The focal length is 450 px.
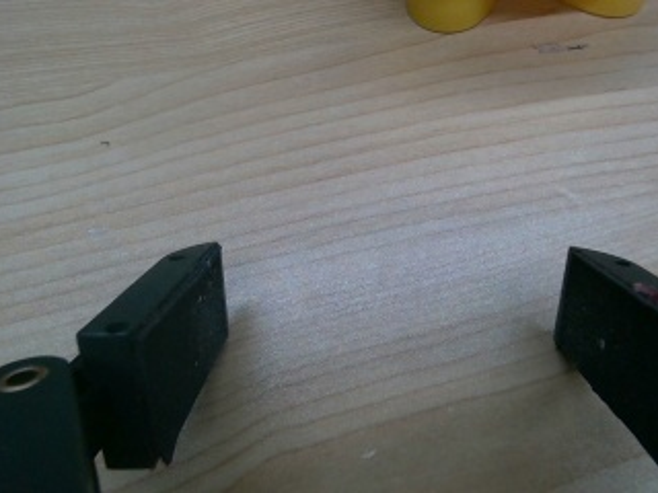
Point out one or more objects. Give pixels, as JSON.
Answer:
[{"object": "bowl", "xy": [449, 13]}]

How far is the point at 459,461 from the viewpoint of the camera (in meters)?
0.089

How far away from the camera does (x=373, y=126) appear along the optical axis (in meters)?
0.134

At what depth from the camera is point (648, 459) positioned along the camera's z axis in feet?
0.289

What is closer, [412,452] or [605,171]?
[412,452]

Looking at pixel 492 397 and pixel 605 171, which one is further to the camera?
pixel 605 171

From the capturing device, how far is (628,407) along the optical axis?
0.070m

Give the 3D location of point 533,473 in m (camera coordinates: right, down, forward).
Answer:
(0.041, 0.046, 0.088)

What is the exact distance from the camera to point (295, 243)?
0.378 ft

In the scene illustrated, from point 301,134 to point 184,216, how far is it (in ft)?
0.135

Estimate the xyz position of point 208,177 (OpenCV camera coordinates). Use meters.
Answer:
(-0.033, -0.019, 0.126)

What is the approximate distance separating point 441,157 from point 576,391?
7.0 centimetres

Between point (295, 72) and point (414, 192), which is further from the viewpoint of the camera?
point (295, 72)

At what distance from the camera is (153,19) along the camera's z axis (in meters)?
0.160

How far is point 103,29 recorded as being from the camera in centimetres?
15.8

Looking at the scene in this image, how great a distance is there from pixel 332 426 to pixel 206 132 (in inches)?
3.55

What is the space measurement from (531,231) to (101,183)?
0.384ft

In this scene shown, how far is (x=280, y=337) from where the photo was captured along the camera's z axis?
0.103m
